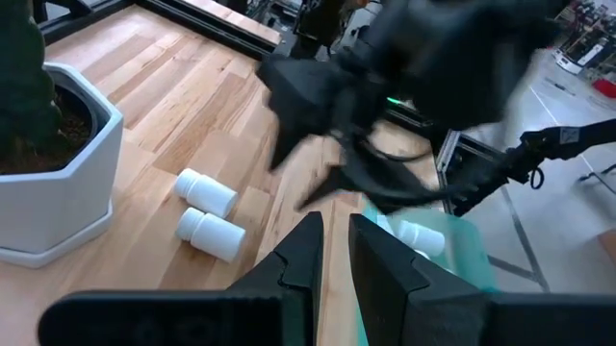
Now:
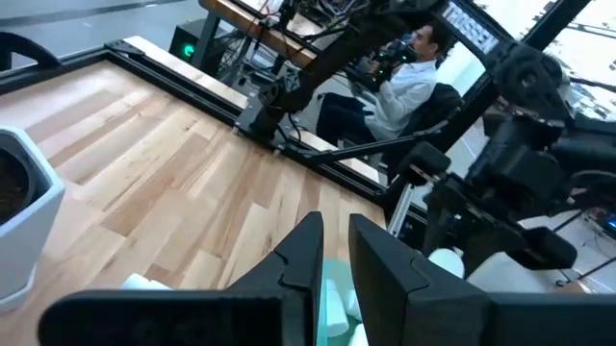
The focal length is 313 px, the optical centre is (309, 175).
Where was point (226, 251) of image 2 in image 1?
[273, 187]
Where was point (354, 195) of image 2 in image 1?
[399, 128]
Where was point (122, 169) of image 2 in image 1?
[166, 112]
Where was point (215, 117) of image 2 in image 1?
[248, 56]
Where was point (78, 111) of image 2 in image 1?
[116, 58]
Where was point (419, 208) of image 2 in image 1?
[469, 138]
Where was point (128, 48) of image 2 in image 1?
out of view
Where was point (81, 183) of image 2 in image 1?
[129, 127]
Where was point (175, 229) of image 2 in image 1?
[223, 166]
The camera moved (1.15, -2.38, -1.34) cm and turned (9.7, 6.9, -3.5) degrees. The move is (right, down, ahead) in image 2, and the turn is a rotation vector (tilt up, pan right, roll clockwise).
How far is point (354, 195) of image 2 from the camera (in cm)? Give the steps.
In image 1: (399, 128)
Lens distortion: small
Without the rotation = (399, 128) rotated by (-9.7, -6.9, 3.5) degrees = (360, 186)
Shift in y = 186 - 195 = -9 px, too small to triangulate
Estimated depth: about 77.8 cm
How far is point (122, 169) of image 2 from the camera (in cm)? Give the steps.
In image 1: (166, 112)
Lens distortion: small
Without the rotation = (166, 112) rotated by (-9.7, -6.9, 3.5) degrees = (124, 153)
Shift in y = 153 - 169 = -16 px
Pixels from centre = 153 - 175 = -22 px
Depth = (focal length * move down - pixels from centre * move ahead) / shift = (313 * (-2.38) - (-22) * (-1.34)) / (-16) = (-744.94 - 29.48) / (-16) = -774.42 / (-16) = 48.4 cm
